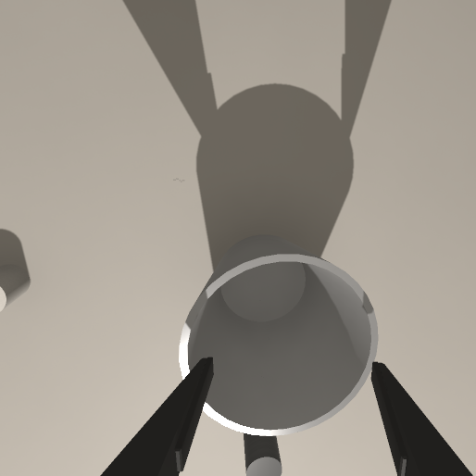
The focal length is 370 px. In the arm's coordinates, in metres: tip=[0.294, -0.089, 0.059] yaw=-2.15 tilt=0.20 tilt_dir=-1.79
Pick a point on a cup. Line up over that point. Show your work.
Cup: at (280, 338)
Going straight down, the gripper lands at: (266, 281)
Error right in the picture ~ 0.006 m
Error up in the picture ~ -0.027 m
Picture right, in the arm's axes = (cos(yaw), sin(yaw)) = (cos(-2.15), sin(-2.15)) = (-0.547, -0.837)
Picture up, in the arm's axes = (-sin(yaw), cos(yaw)) = (0.837, -0.547)
Move = error right * picture right + error up * picture up = 0.006 * (-0.547, -0.837) + (-0.027) * (0.837, -0.547) = (-0.026, 0.010) m
Goal = tip + move = (0.294, -0.089) + (-0.026, 0.010) = (0.268, -0.079) m
Length of the move = sqrt((-0.026)**2 + 0.010**2) = 0.028 m
Lined up already (within 0.02 m)? 0.028 >= 0.02, so no
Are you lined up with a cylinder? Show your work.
Cylinder: at (262, 456)
Going straight down, the gripper lands at: (266, 281)
Error right in the picture ~ -0.007 m
Error up in the picture ~ -0.076 m
Picture right, in the arm's axes = (cos(yaw), sin(yaw)) = (cos(-2.15), sin(-2.15)) = (-0.547, -0.837)
Picture up, in the arm's axes = (-sin(yaw), cos(yaw)) = (0.837, -0.547)
Move = error right * picture right + error up * picture up = -0.007 * (-0.547, -0.837) + (-0.076) * (0.837, -0.547) = (-0.060, 0.047) m
Goal = tip + move = (0.294, -0.089) + (-0.060, 0.047) = (0.234, -0.042) m
Length of the move = sqrt((-0.060)**2 + 0.047**2) = 0.076 m
Lined up (within 0.02 m)? 0.076 >= 0.02, so no
